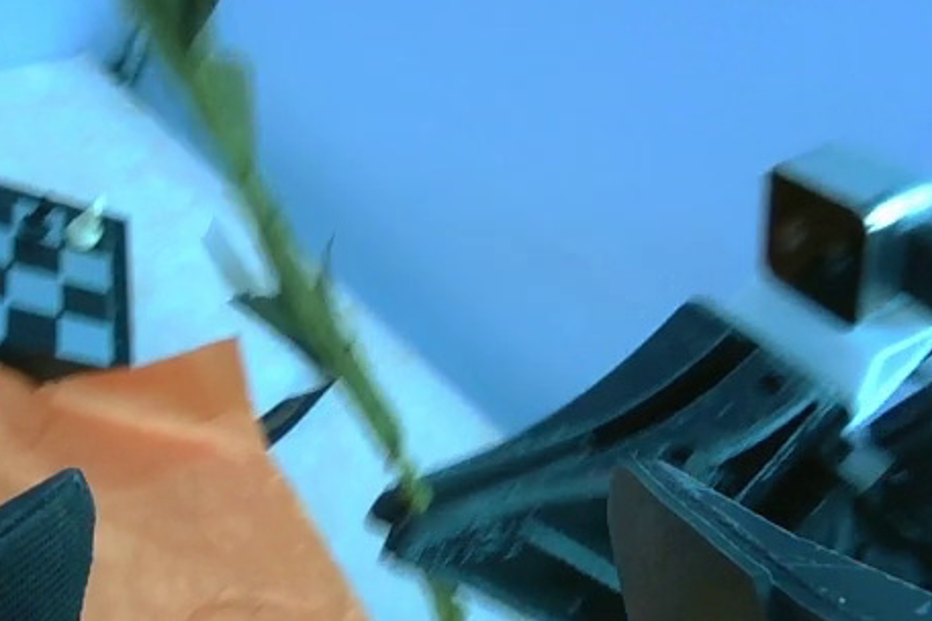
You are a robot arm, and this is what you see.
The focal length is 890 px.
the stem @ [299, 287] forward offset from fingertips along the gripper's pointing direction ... 6 cm
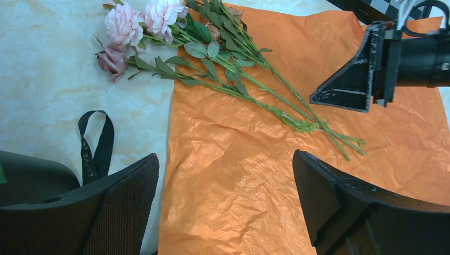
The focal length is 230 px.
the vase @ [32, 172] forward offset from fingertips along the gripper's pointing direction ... 3 cm
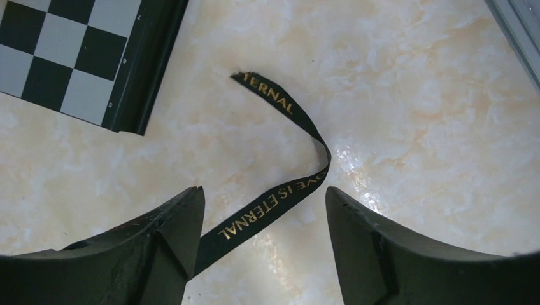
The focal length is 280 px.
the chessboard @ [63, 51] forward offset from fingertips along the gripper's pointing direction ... 12 cm
